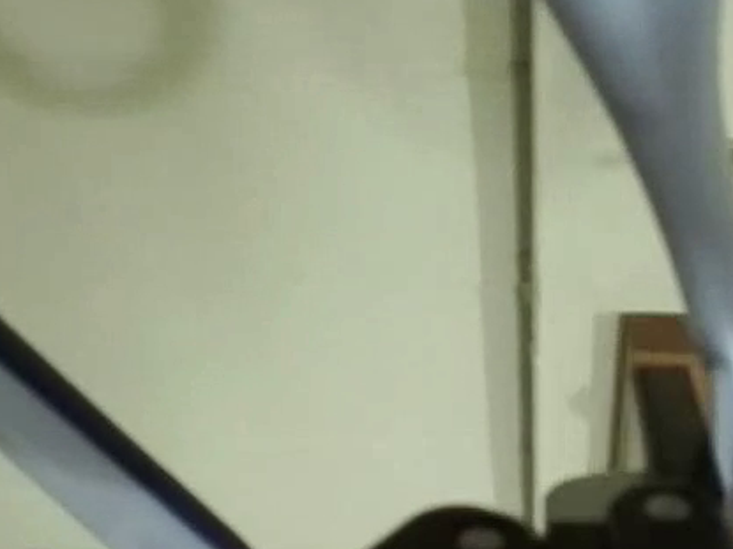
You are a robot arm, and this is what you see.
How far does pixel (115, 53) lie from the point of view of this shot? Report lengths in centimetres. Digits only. 30.2
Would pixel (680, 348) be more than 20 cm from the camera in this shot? yes
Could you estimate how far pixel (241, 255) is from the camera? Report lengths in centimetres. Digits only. 35.5
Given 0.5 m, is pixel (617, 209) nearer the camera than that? yes
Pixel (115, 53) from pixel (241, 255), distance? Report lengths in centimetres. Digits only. 7.3
